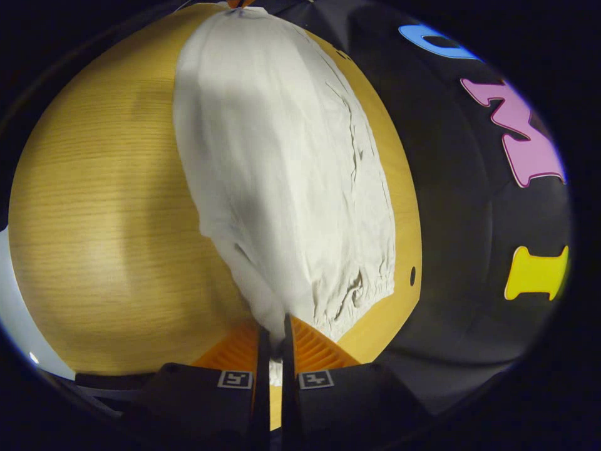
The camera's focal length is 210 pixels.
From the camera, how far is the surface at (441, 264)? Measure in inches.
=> 22.1
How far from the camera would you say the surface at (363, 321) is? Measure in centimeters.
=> 25.0
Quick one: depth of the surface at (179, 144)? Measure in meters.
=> 0.101
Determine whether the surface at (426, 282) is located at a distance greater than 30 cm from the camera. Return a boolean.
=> True
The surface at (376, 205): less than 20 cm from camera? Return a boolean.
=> False
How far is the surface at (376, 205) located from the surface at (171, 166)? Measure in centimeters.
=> 27.7
